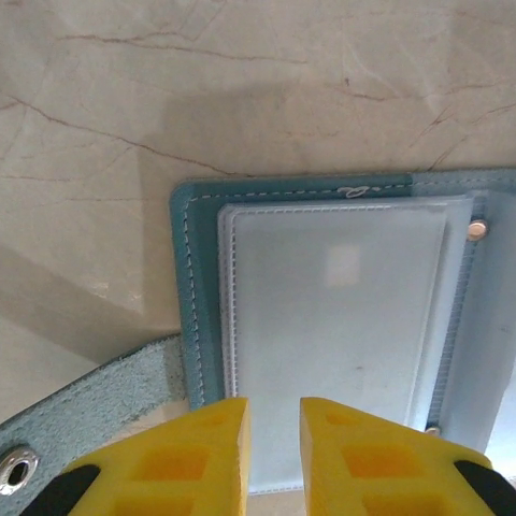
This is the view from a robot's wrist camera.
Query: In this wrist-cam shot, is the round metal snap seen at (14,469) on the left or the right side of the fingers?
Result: Left, I think.
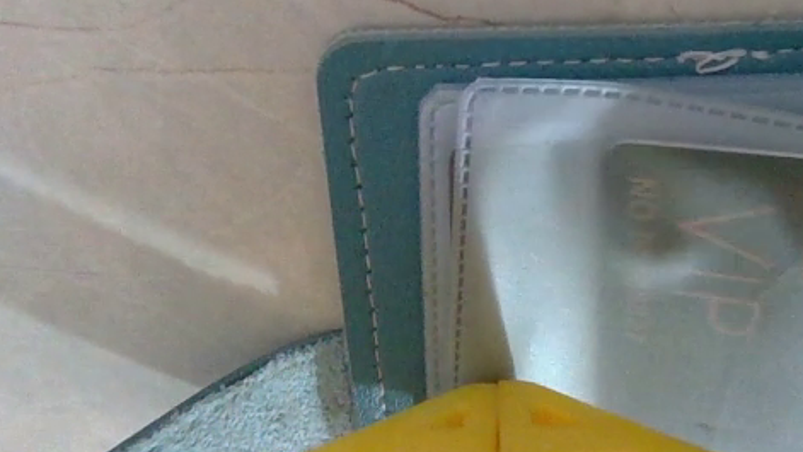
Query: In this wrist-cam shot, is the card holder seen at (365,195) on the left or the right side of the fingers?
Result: Left, I think.
